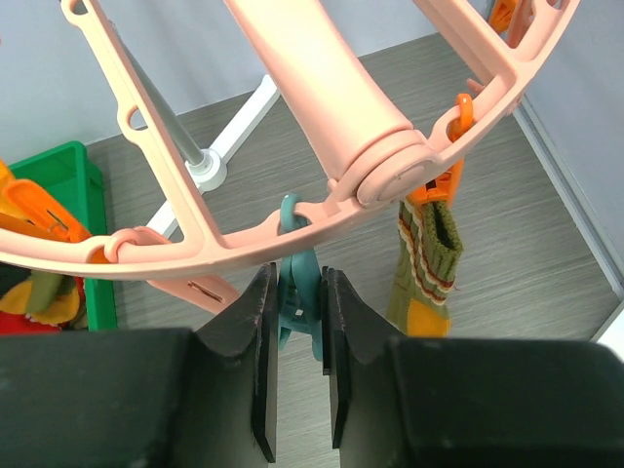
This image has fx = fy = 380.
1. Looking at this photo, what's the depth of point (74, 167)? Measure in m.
about 0.593 m
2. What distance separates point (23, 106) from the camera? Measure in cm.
about 54.7 cm
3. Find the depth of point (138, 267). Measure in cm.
about 11.6 cm
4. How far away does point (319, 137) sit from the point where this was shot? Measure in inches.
about 4.5 in
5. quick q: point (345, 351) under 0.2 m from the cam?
yes
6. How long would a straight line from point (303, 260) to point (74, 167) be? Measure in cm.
about 60.5 cm
